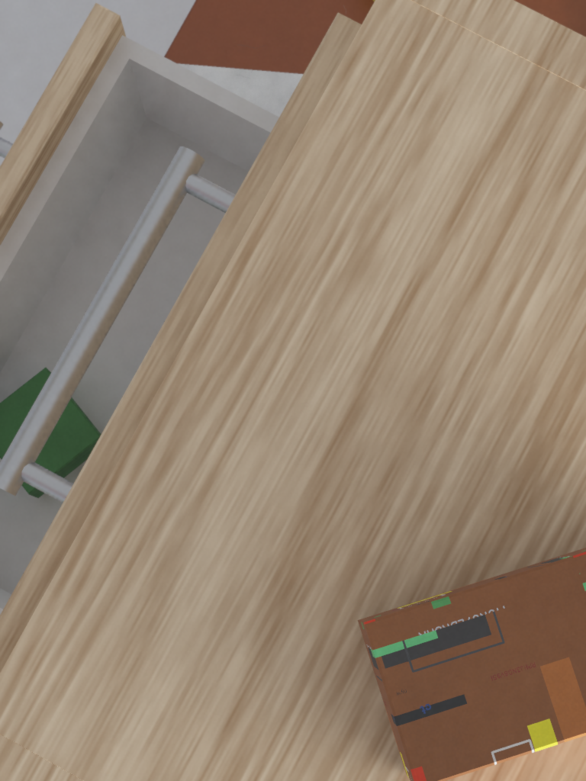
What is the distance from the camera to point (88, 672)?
0.468 metres

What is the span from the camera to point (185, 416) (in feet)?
1.572

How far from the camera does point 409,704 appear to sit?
16.86 inches

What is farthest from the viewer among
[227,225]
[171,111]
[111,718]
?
[171,111]

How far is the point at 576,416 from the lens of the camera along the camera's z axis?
480 mm

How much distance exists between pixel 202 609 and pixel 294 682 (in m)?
0.037

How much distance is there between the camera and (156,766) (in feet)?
1.523

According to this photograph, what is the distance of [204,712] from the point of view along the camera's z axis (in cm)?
46.6

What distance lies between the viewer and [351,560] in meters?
0.473

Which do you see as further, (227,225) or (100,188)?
(100,188)

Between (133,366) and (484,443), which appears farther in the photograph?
(133,366)

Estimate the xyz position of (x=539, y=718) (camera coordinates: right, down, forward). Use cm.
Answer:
(7.1, 9.4, 42.8)

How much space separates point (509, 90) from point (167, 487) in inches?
6.78

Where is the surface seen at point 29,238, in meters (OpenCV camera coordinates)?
(-0.116, -0.067, 0.658)

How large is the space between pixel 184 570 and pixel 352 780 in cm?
8.4

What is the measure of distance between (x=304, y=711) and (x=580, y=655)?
0.296 ft

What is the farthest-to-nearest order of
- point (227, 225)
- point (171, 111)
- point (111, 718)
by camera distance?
point (171, 111), point (227, 225), point (111, 718)

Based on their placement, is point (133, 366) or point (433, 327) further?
point (133, 366)

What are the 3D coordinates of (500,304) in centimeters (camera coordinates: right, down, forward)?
(6.7, -2.8, 48.4)

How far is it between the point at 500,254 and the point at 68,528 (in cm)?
16.8

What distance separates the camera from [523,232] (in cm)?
48.8

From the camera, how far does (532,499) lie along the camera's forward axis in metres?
0.476
